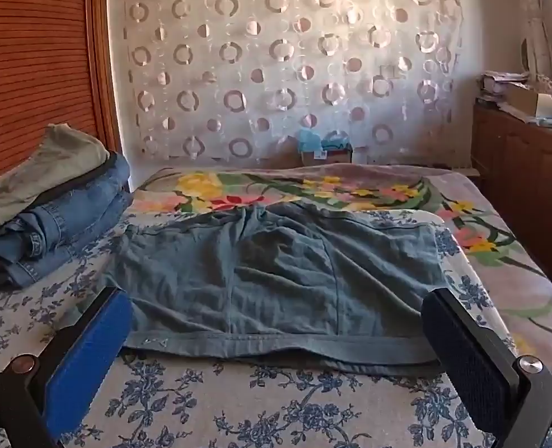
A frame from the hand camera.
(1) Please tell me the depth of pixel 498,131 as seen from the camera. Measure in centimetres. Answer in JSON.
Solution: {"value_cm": 165.8}
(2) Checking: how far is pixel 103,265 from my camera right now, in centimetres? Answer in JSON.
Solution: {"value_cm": 39.9}
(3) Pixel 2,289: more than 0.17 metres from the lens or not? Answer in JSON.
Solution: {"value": true}
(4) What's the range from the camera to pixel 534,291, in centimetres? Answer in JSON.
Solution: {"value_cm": 57.5}
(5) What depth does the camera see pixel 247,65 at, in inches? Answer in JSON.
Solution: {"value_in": 78.2}
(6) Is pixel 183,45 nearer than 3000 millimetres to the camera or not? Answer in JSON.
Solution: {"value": true}
